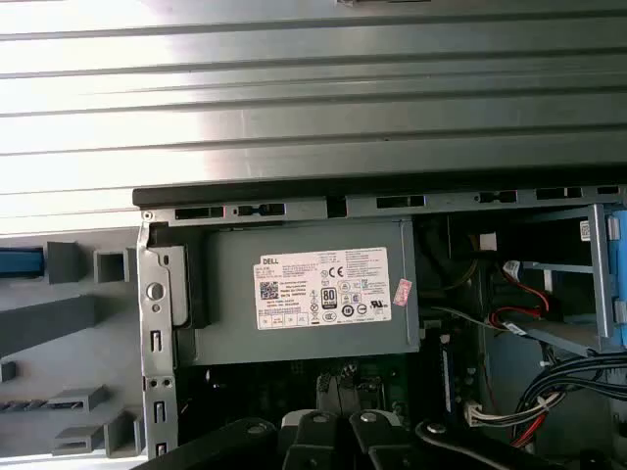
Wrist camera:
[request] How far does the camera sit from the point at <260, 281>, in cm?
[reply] 22.2cm.
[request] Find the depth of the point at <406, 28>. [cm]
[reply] 38.9cm.
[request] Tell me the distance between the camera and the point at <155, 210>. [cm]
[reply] 21.3cm.
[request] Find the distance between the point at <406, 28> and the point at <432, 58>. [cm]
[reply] 4.0cm.
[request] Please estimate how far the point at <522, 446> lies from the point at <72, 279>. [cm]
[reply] 42.2cm.
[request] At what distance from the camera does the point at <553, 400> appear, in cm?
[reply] 31.0cm.
